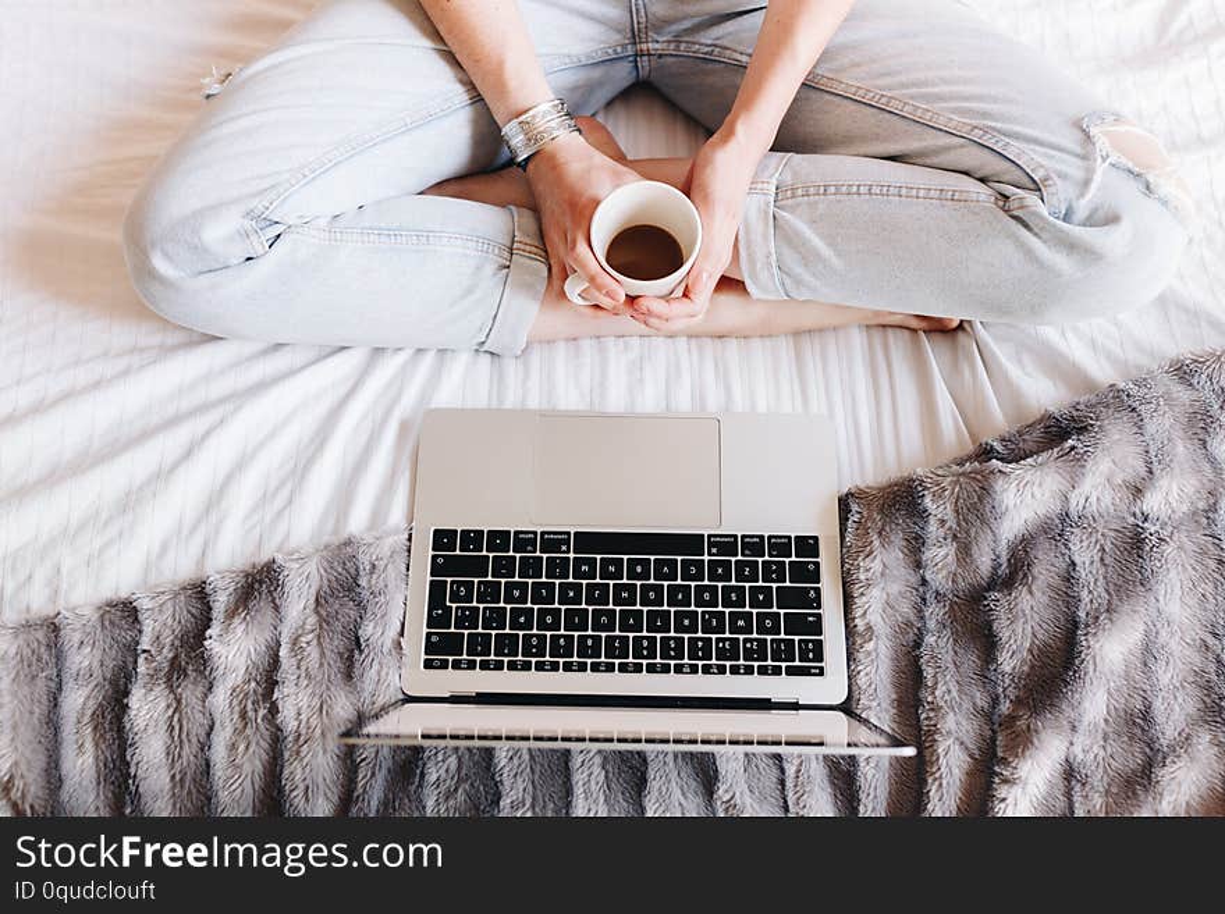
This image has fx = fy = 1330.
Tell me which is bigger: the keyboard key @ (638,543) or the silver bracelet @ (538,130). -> The keyboard key is the larger one.
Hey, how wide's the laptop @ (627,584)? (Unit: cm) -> It measures about 30.9 cm.
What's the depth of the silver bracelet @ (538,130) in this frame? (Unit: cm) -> It's roughly 99.3 cm from the lens.
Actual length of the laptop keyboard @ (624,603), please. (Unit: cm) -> I'd guess 27.9 cm.
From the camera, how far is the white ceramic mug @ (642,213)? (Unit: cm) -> Somewhere near 91.2 cm.
